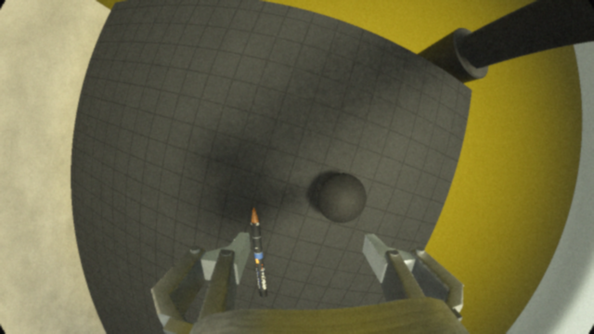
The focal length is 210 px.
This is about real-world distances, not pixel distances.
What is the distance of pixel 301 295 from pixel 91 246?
1.470 ft

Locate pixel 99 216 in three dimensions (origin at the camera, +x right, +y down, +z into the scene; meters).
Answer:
(-0.369, 0.093, 0.259)

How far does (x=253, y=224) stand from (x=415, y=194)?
0.22 m

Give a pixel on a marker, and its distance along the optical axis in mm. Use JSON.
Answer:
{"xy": [258, 254], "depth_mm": 256}

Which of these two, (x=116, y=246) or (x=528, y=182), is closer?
(x=116, y=246)

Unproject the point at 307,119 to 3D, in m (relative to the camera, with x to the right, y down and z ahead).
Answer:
(0.013, -0.057, 0.245)

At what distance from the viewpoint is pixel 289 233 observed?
26.4cm

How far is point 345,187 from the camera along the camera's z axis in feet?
0.67

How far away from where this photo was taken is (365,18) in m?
0.87

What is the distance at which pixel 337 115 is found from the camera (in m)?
0.24

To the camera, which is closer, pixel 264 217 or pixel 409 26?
pixel 264 217

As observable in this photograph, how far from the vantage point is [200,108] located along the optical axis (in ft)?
0.79

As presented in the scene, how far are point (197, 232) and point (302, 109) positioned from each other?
219 mm

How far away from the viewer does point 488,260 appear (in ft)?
3.61

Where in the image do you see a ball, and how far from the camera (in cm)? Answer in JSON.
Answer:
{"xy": [342, 198], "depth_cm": 20.2}

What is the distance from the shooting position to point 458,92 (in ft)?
0.79

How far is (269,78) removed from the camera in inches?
9.34

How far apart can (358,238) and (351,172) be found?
0.312ft

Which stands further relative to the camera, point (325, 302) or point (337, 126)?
point (325, 302)
